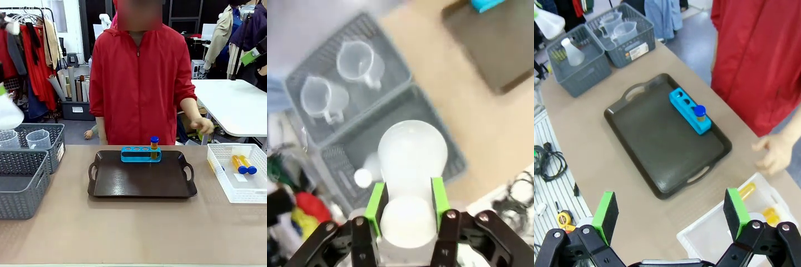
Along the optical axis, what's the offset from the flask at (x=413, y=151) to the spot at pixel (x=517, y=40)?
28.6 centimeters
How much further away from here is the spot at pixel (x=506, y=185) than the spot at pixel (x=373, y=28)?
13.3 centimeters
What is the distance between the camera and the spot at pixel (x=443, y=221)?
9.9 centimeters
From the camera's point of view, which is nearer: the spot at pixel (x=288, y=69) or the spot at pixel (x=373, y=120)?
the spot at pixel (x=373, y=120)
Not the pixel distance, the real one: how far is the spot at pixel (x=517, y=40) from the flask at (x=413, y=151)?
51.6 centimeters
What distance is there between the spot at pixel (x=506, y=185) and the spot at pixel (x=373, y=120)?
50.4 centimeters
Does the spot at pixel (x=272, y=157) lie beyond 70 centimeters of the camera?
yes
